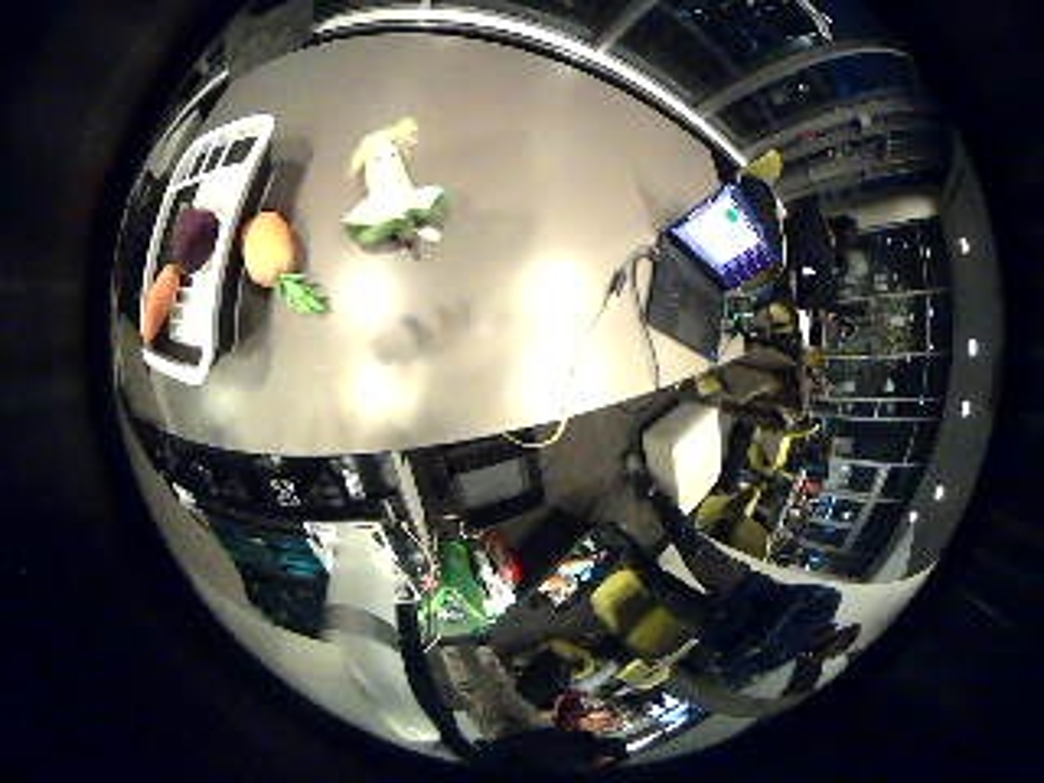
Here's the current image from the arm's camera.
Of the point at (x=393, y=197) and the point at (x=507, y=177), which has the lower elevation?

The point at (x=507, y=177).

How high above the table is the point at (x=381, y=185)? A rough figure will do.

Approximately 2 in.

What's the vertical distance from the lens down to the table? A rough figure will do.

Approximately 15 in.

